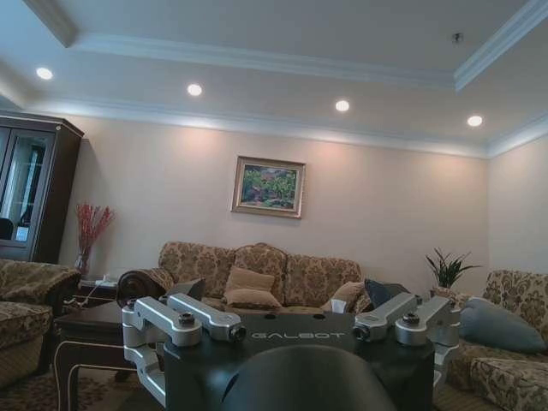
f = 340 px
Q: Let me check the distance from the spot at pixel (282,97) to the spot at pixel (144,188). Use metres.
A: 1.8
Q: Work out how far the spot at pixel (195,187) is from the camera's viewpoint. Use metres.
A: 3.8
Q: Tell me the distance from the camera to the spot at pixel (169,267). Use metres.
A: 3.3
